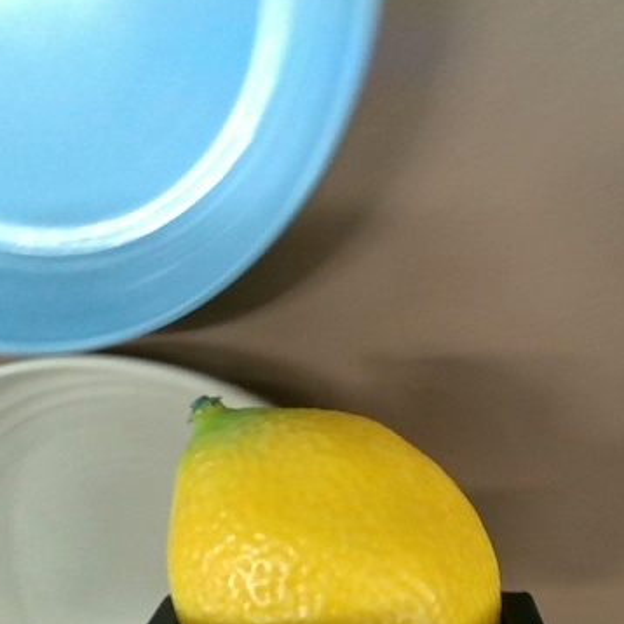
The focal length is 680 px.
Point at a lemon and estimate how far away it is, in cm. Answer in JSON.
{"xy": [333, 570], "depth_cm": 11.5}
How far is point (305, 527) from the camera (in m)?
0.117
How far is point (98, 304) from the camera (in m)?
0.173
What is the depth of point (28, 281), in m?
0.177
